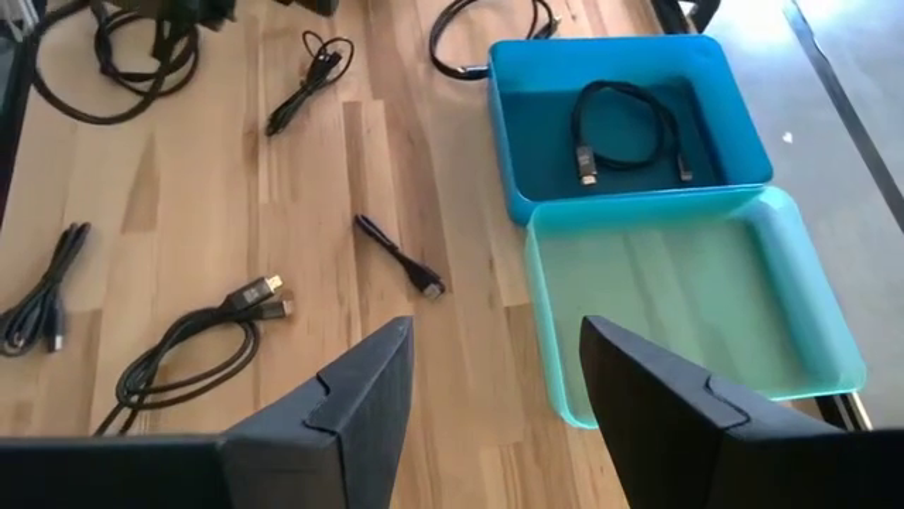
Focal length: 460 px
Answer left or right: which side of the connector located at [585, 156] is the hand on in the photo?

Left

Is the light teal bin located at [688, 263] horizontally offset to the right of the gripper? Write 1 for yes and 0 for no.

1

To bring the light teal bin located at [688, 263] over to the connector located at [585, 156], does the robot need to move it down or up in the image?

Up

